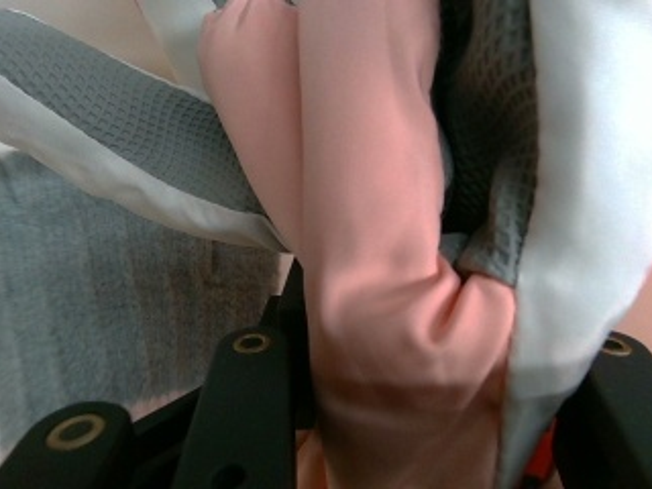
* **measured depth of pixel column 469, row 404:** 6 cm
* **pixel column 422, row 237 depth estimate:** 6 cm
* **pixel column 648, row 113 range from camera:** 5 cm
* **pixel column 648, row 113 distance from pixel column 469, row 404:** 5 cm
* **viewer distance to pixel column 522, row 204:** 6 cm
